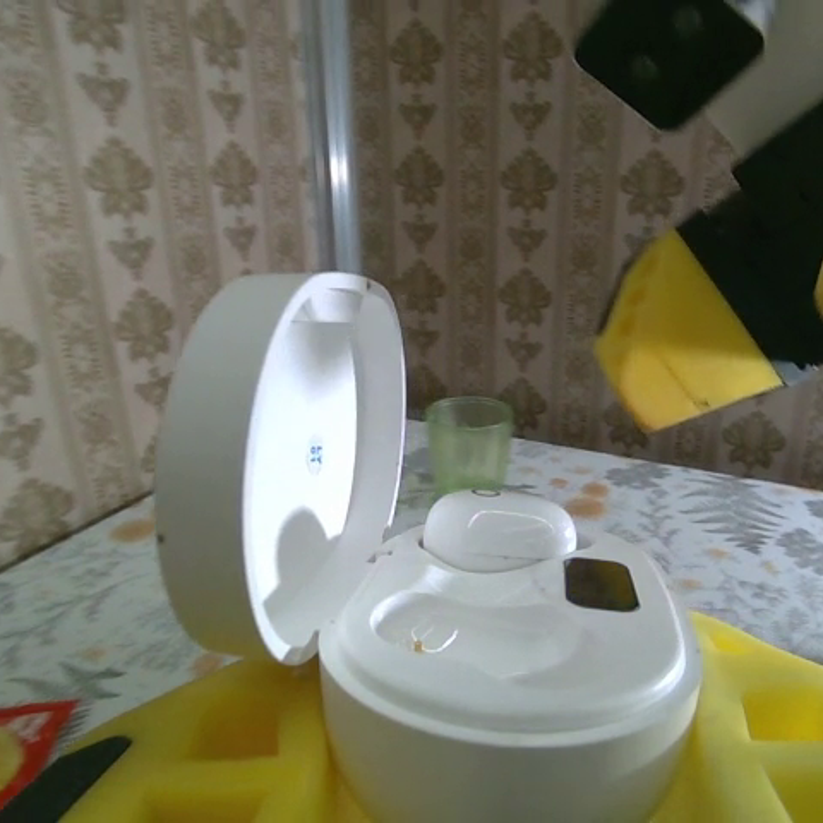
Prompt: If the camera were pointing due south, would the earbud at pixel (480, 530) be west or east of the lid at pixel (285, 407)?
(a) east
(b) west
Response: (b)

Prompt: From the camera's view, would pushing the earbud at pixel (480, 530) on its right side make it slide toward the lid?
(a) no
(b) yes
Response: (b)

